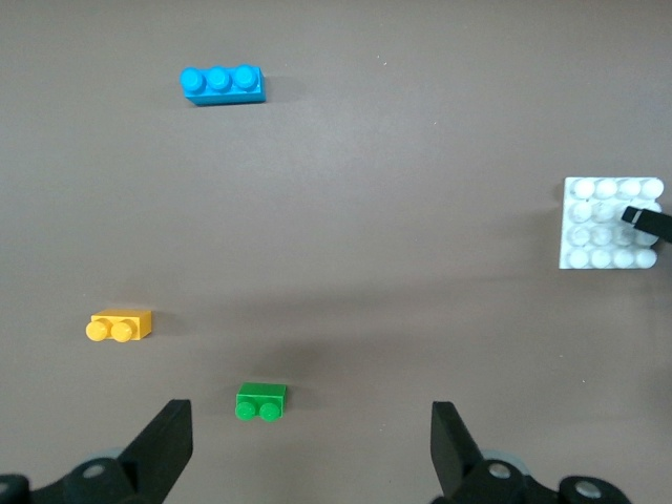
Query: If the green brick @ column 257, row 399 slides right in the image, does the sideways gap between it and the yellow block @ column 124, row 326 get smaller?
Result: no
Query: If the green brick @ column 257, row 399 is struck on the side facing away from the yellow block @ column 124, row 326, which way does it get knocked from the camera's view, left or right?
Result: left
